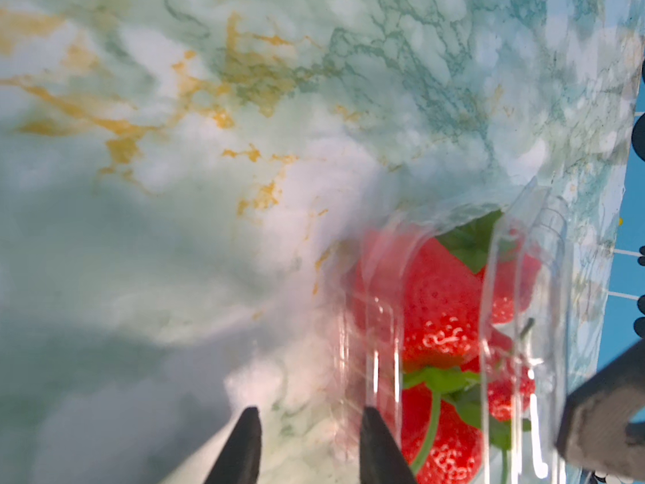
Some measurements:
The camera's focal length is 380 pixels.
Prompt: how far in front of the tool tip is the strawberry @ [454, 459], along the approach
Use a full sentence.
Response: Looking down the gripper's axis, the fingertips are behind the strawberry @ [454, 459] by 0.8 centimetres.

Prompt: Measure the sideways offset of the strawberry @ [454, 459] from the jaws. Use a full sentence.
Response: The horizontal offset in the image from the tool tip to the strawberry @ [454, 459] is 4.5 centimetres to the right.

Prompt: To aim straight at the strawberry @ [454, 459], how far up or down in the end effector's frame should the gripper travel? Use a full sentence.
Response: In the gripper's frame, the strawberry @ [454, 459]'s up/down displacement from the approach line is 2.5 centimetres down.

